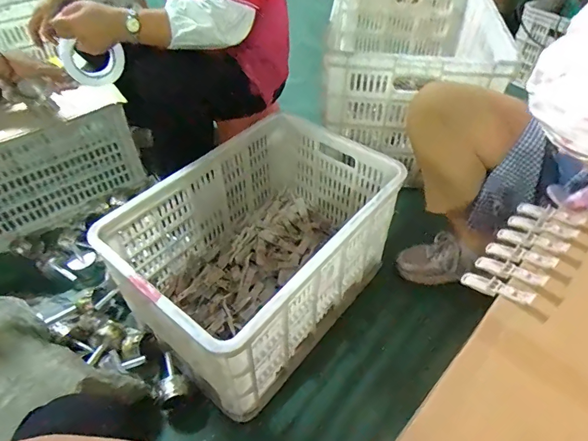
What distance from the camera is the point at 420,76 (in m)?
1.01

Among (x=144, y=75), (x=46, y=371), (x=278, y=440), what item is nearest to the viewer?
(x=46, y=371)

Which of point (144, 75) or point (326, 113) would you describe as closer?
point (144, 75)

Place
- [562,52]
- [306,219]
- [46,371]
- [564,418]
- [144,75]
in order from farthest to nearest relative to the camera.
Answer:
[306,219]
[144,75]
[46,371]
[562,52]
[564,418]

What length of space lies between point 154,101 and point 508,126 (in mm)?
845

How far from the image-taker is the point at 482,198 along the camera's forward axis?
89.6cm

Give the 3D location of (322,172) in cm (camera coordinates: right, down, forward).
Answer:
(7.5, -12.5, 105.6)

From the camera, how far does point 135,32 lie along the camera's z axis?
2.772 feet

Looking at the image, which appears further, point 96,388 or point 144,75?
point 144,75

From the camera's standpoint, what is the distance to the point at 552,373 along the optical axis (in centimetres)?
50.0

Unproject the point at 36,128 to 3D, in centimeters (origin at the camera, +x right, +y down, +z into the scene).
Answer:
(-67.5, -24.1, 106.7)

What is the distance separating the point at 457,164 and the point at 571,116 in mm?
291

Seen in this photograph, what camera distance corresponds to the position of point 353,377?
0.85 m

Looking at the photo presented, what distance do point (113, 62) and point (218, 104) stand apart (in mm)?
282

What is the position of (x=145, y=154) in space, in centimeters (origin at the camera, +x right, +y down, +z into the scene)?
(-44.3, -19.7, 121.6)

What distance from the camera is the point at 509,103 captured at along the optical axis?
2.557 ft

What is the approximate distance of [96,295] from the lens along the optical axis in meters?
0.96

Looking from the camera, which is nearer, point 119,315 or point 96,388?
point 96,388

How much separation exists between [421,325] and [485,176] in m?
0.37

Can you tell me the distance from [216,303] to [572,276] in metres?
0.71

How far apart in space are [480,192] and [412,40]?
0.97 metres

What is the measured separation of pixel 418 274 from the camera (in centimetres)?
99.5

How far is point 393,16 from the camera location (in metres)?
1.55
